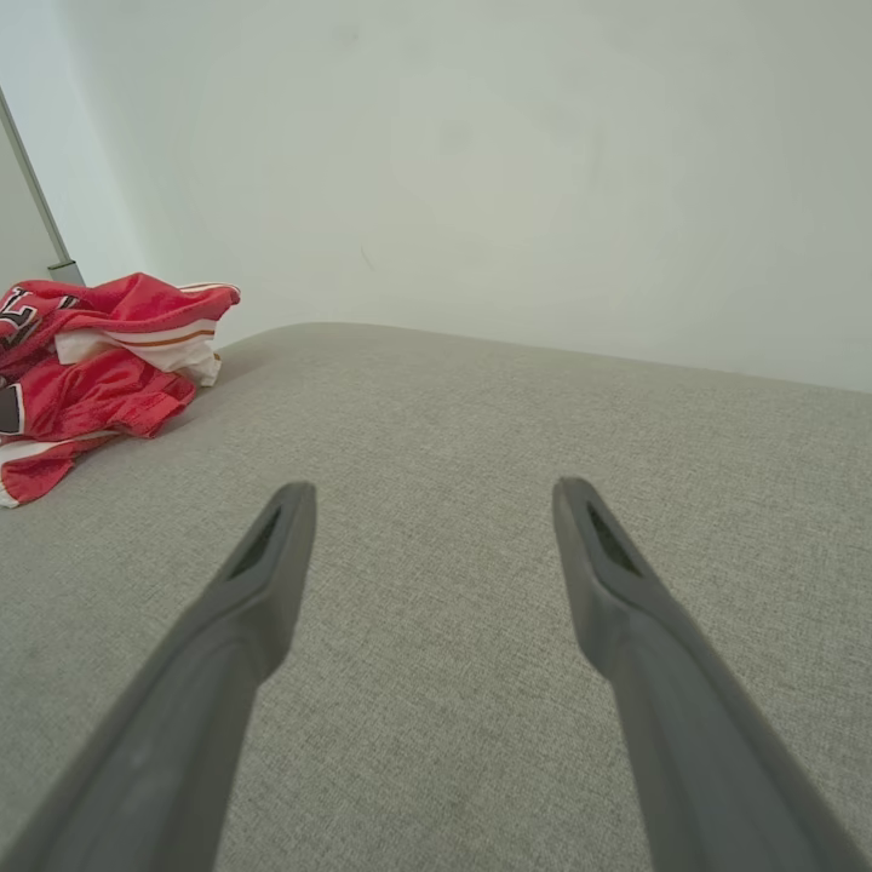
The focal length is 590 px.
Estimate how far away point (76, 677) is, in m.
0.253
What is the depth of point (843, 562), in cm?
22.6
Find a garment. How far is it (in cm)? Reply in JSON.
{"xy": [67, 369], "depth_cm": 40.6}
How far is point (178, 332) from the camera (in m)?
0.433
